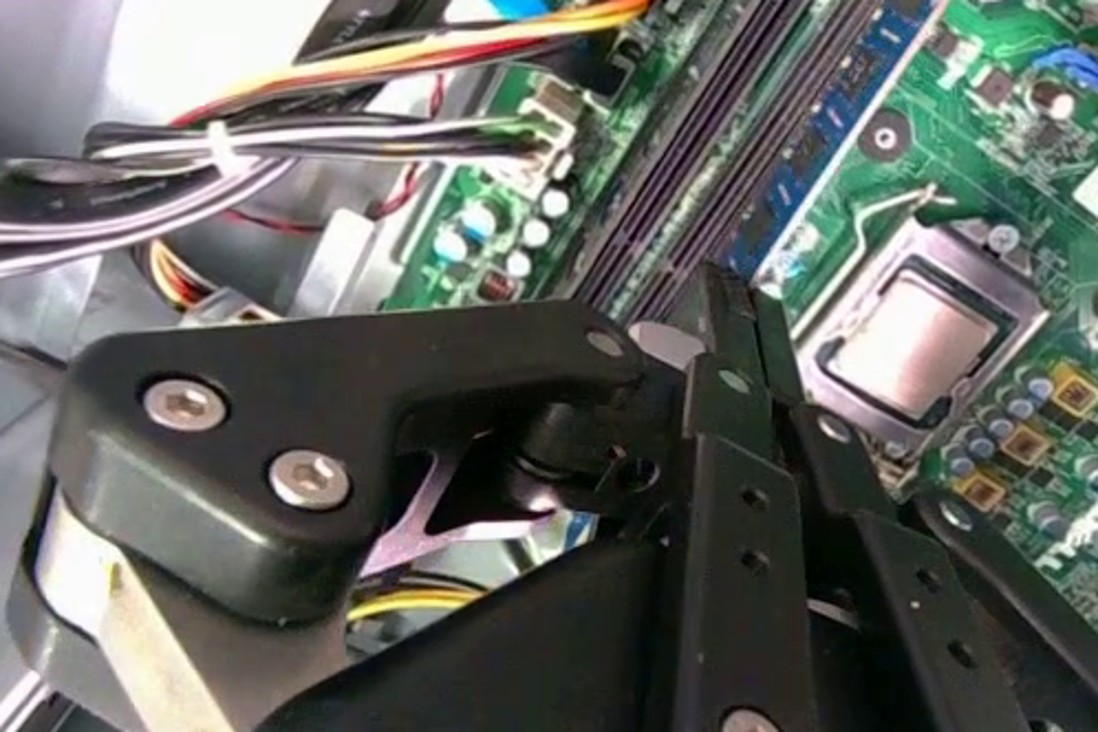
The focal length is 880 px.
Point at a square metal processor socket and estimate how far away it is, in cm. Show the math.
Location: (920, 342)
Edges: (877, 400), (951, 293)
Span in pixels = √((951 - 877)² + (400 - 293)²) = 130 px
Real span ≈ 3.3 cm
Depth = focal length · real span / span in pixels = 880 · 3.3 / 130 = 22.3 cm
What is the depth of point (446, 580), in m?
0.234
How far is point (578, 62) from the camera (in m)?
0.165
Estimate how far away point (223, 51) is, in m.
0.210
